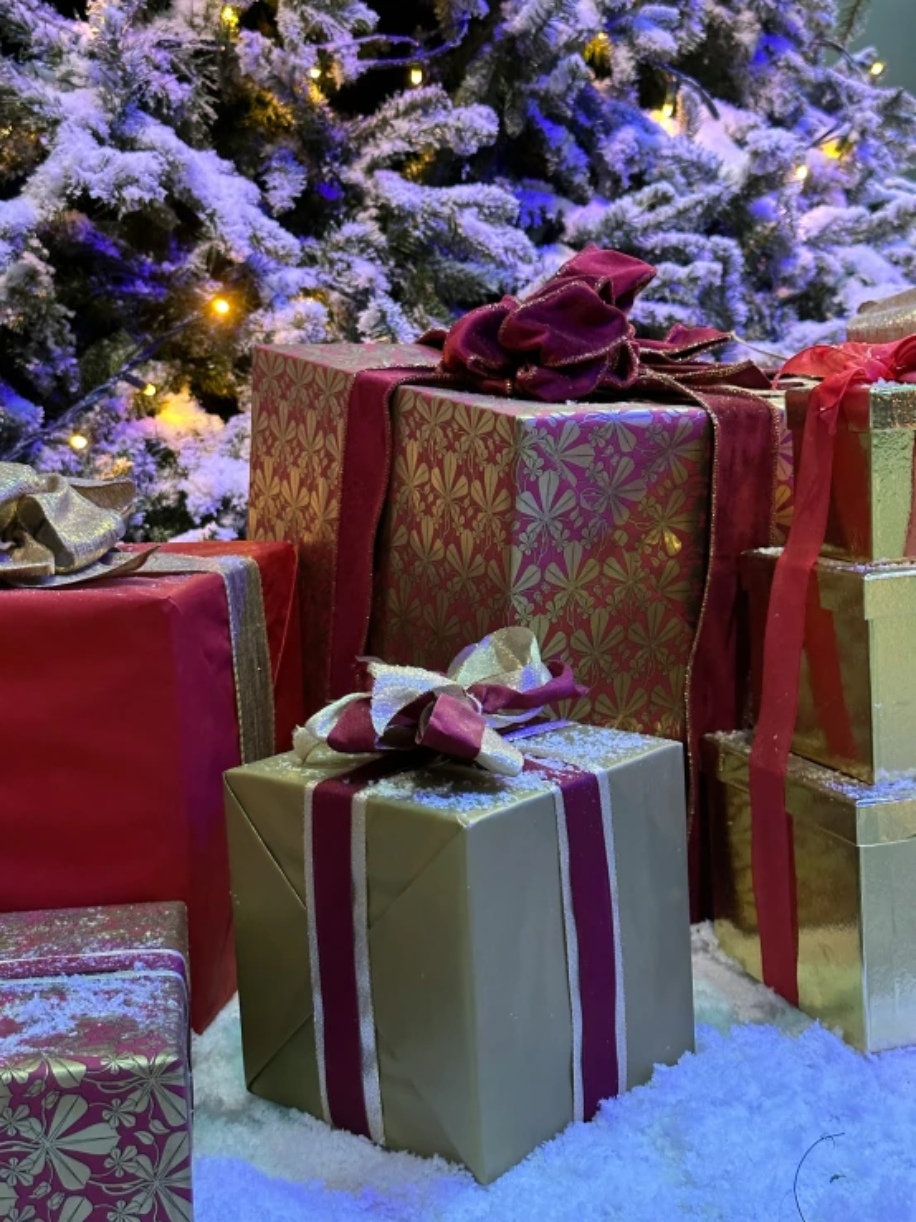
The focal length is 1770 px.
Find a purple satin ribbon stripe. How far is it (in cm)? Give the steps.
Position in the image: (338, 949)
Opposite edges: (331, 778), (351, 1131)
Span in the image = √((351 - 331)² + (1131 - 778)²) = 354 px
Physical span ≈ 27.3 cm
Distance = focal length × physical span / span in the image = 1770 × 27.3 / 354 = 136.5 cm
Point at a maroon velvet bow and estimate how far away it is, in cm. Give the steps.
Position in the image: (576, 339)
Opposite edges: (420, 339), (728, 336)
Span in the image = √((728 - 420)² + (339 - 336)²) = 308 px
Physical span ≈ 28.8 cm
Distance = focal length × physical span / span in the image = 1770 × 28.8 / 308 = 165.5 cm
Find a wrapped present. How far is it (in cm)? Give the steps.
Position in the image: (528, 498)
Opposite edges: (255, 453), (776, 538)
Span in the image = √((776 - 255)² + (538 - 453)²) = 528 px
Physical span ≈ 48.7 cm
Distance = focal length × physical span / span in the image = 1770 × 48.7 / 528 = 163.3 cm
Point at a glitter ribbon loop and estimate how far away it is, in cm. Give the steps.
Position in the image: (447, 705)
Opposite edges: (295, 741), (572, 678)
Span in the image = √((572 - 295)² + (741 - 678)²) = 284 px
Physical span ≈ 22.2 cm
Distance = focal length × physical span / span in the image = 1770 × 22.2 / 284 = 138.4 cm
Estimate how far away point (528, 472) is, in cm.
152.0
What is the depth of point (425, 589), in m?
1.643
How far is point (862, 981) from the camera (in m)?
1.462
